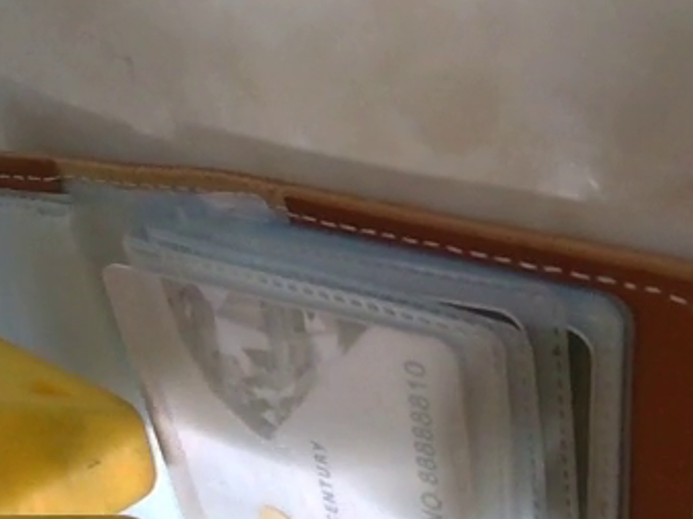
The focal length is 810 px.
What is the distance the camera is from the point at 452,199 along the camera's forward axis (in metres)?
0.090

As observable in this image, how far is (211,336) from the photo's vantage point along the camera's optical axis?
0.105 meters

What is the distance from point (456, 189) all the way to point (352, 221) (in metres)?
0.014

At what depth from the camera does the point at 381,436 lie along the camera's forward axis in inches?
3.69

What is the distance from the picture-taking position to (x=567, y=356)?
3.14 inches

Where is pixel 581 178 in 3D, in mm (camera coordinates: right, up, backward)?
(24, 8, -79)

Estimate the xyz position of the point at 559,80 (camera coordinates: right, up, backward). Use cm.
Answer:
(2.0, 1.7, -7.6)

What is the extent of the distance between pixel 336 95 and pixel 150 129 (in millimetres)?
36

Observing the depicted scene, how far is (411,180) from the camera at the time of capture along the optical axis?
0.304 ft

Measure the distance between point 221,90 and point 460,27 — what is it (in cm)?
3.7

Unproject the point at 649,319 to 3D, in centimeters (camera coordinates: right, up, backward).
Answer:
(3.0, -0.6, -7.6)

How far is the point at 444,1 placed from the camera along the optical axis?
0.080 meters

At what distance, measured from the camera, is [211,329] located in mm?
104

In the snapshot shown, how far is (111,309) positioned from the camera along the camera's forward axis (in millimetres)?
128

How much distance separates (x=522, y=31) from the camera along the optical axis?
76mm

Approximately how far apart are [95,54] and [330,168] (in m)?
0.042

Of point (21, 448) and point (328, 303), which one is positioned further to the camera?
point (21, 448)

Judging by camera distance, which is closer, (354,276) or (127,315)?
(354,276)

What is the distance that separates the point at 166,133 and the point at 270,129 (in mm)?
21

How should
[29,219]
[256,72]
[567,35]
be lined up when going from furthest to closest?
[29,219], [256,72], [567,35]

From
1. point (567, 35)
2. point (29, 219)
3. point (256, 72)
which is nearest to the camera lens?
point (567, 35)

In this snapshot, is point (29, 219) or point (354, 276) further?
point (29, 219)

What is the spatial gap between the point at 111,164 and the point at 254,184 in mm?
26
